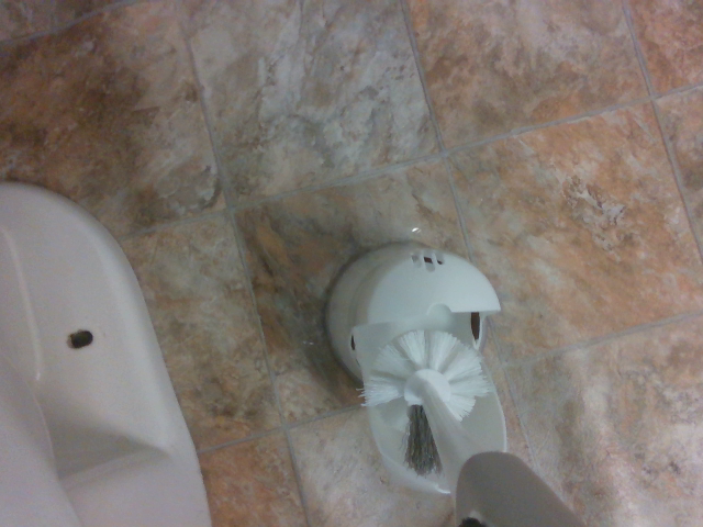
Q: Which one is closer up, the holder at (412, 290) or the spot at (636, 157)?
A: the holder at (412, 290)
Q: What's the distance between the holder at (412, 290) and the spot at (376, 111)? Give it in centimeters.
A: 23.6 cm
Q: What depth would a depth sensor at the camera report for the spot at (58, 282)? Give it in centimeters.
A: 55.2 cm
Q: Tell me how far into the scene the spot at (146, 370) sits, measured from the camera. Give it in centimeters.
A: 54.8 cm
Q: Quick sanity check: the spot at (484, 215) more than 100 cm out from the camera?
A: no
Q: Would you say the spot at (516, 363) lies more than 40 cm from where the camera is?
A: yes
Q: the depth at the spot at (376, 111)? Give it in centimeters.
A: 58.7 cm
Q: 100 cm — is the spot at (258, 408) closer than that to the camera?
A: yes
